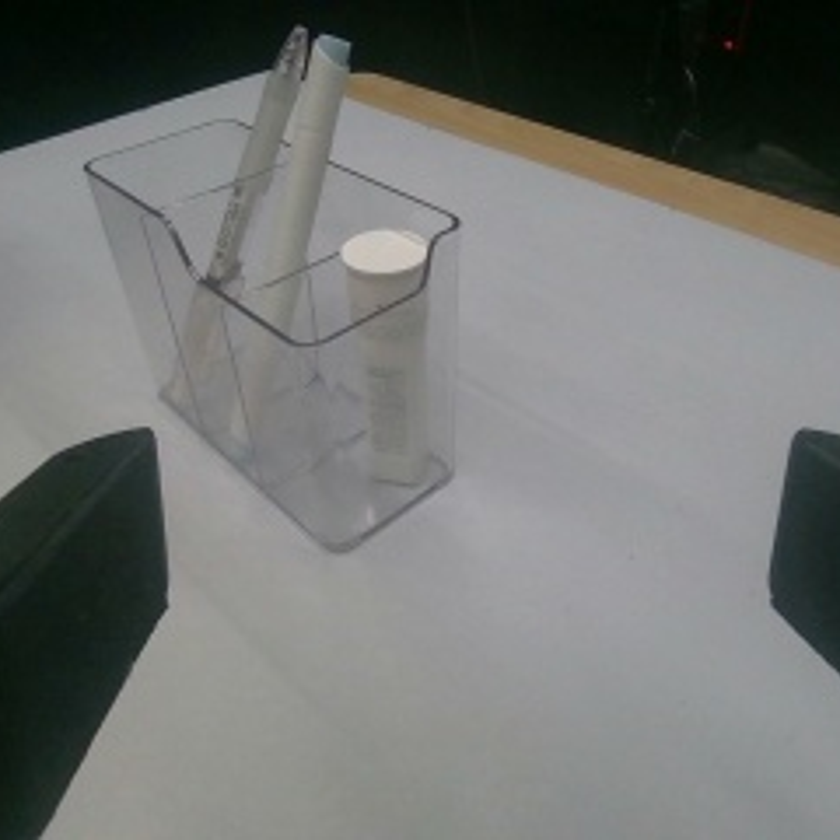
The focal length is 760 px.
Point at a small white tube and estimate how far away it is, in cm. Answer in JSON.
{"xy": [386, 253], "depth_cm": 22.8}
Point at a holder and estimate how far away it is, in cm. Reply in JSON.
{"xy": [278, 383], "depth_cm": 22.0}
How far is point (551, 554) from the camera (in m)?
0.255
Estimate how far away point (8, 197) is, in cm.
48.6
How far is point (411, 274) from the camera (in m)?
0.224
